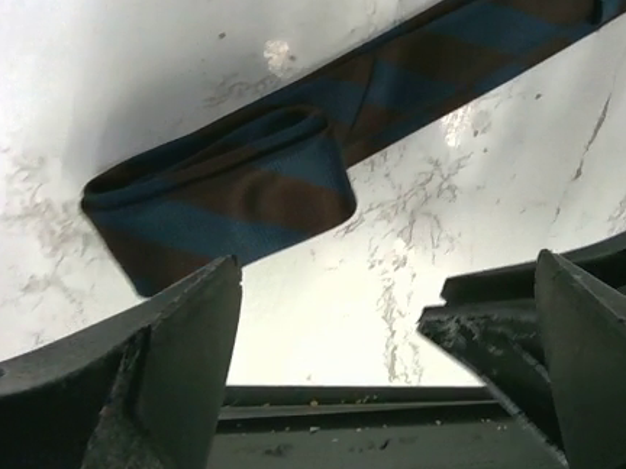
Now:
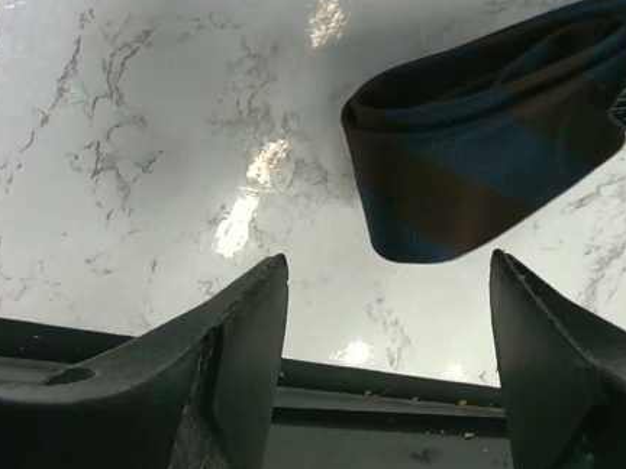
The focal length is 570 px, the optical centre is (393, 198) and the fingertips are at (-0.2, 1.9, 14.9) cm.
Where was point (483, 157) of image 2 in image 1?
[183, 221]
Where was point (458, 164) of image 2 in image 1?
[164, 229]
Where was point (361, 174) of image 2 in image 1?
[108, 243]
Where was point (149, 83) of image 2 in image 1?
out of view
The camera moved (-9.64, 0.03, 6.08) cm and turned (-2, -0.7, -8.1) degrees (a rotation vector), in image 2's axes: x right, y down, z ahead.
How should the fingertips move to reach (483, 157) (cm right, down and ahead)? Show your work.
In image 1: (183, 221)
Lens distortion: small
Without the rotation = (183, 221) rotated by (2, 0.7, 8.1) degrees = (191, 172)
Shift in x = 191 − 483 = -292 px
Pixels from centre = 191 − 393 = -202 px
Depth = (focal length × move right − pixels from centre × move ahead) / shift = (570 × (-9.64) − (-202) × 6.08) / (-292) = (-5494.8 − (-1228.16)) / (-292) = -4266.64 / (-292) = 14.6 cm
Right of the camera = (x − centre x) × depth / focal length = (483 − 393) × 14.6 / 570 = 2.3 cm
Down from the camera = (y − centre y) × depth / focal length = (157 − 198) × 14.6 / 570 = -1.1 cm
From the fingertips = (right, down, depth) − fingertips = (2.3, -1.1, 14.6) − (-0.2, 1.9, 14.9) = (2.5, -3.0, -0.3) cm
If I closed now, would that point be between the fingertips? no
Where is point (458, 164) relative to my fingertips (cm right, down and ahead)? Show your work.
In image 1: (164, 229)
Lens distortion: small
Without the rotation = (164, 229) rotated by (2, 0.7, 8.1) degrees = (171, 177)
Shift in x = 171 − 458 = -287 px
Pixels from centre = 171 − 393 = -222 px
Depth = (focal length × move right − pixels from centre × move ahead) / shift = (570 × (-9.64) − (-222) × 6.08) / (-287) = (-5494.8 − (-1349.76)) / (-287) = -4145.04 / (-287) = 14.4 cm
Right of the camera = (x − centre x) × depth / focal length = (458 − 393) × 14.4 / 570 = 1.6 cm
Down from the camera = (y − centre y) × depth / focal length = (164 − 198) × 14.4 / 570 = -0.9 cm
From the fingertips = (right, down, depth) − fingertips = (1.6, -0.9, 14.4) − (-0.2, 1.9, 14.9) = (1.8, -2.8, -0.5) cm
If I closed now, would that point be between the fingertips? no
